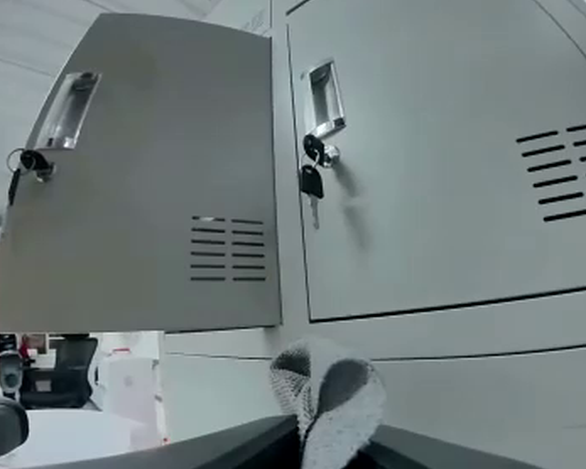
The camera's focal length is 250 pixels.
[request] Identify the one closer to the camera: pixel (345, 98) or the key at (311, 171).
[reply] the key at (311, 171)
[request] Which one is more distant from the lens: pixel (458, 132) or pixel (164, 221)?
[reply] pixel (164, 221)
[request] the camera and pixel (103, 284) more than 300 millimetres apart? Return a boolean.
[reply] false
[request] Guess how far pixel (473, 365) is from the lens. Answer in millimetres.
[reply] 114 millimetres
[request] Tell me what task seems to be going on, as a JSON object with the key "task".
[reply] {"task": "moving a held cloth near the lockers, possibly to wipe them or put it away"}
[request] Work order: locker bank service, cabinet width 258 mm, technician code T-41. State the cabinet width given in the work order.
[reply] The cabinet width in the work order is 258 mm.
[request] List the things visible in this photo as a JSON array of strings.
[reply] ["open grey locker door", "closed grey locker door", "metal handles", "locks with keys", "vent slots", "grey and white cloth", "dark gripper jaws", "black office chair", "white table"]
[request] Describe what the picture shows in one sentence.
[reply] A gripper holds a grey and white cloth in front of grey metal lockers, one with its door open and one closed, with keys hanging from their locks.
